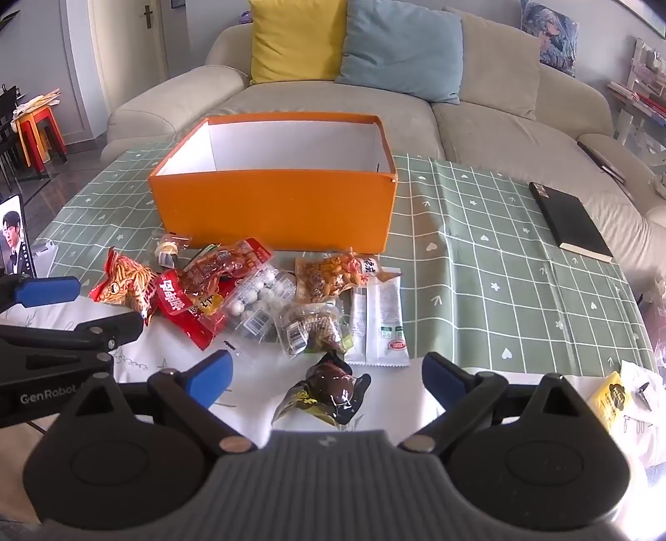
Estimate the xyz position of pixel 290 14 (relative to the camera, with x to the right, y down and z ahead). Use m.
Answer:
(-0.145, -1.020, 0.860)

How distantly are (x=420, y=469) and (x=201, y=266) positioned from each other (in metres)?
0.324

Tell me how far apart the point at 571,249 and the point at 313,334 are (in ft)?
1.542

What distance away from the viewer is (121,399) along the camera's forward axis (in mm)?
64

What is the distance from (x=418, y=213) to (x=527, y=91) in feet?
3.229

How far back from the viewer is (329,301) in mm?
326

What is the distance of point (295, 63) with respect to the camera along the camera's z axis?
3.211 feet

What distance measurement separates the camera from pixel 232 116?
45.6 centimetres

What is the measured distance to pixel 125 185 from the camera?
0.531 metres

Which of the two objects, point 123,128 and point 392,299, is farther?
point 123,128

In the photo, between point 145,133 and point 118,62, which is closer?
point 145,133

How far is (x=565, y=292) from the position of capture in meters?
0.364

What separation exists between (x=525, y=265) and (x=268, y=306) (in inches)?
14.37

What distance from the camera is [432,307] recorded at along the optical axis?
331 mm

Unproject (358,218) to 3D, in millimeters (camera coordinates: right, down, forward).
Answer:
(34, -73, 357)

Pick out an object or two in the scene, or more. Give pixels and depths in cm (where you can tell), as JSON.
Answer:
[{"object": "dark brown packet", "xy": [333, 391], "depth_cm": 24.1}, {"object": "black notebook", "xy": [571, 221], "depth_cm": 46.6}, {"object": "yellow packet", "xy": [612, 395]}]

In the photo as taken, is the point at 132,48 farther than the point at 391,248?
Yes

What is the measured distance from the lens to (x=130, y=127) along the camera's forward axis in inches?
29.35
